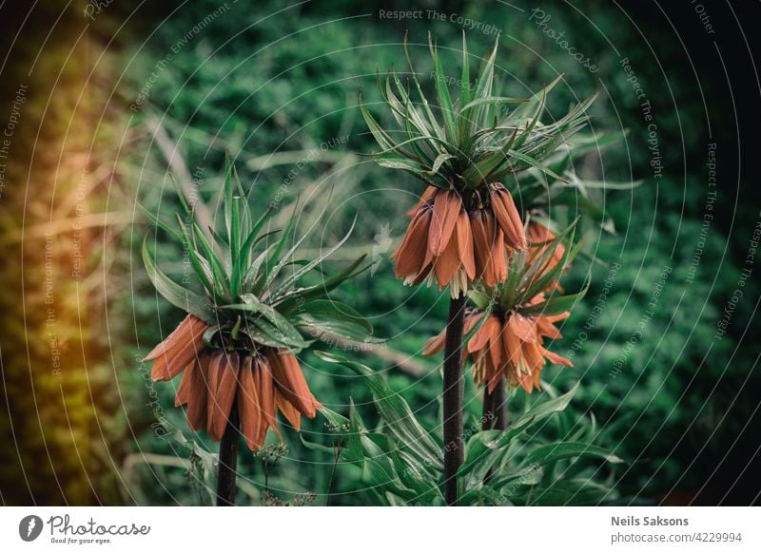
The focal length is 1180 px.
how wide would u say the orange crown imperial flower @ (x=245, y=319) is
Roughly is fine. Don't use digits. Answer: twenty-one centimetres
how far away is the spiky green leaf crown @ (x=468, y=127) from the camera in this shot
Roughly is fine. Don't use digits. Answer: one hundred twelve centimetres
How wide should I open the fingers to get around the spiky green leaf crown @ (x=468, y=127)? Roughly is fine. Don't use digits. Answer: twenty centimetres
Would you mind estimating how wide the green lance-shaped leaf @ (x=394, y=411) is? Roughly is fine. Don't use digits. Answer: three centimetres
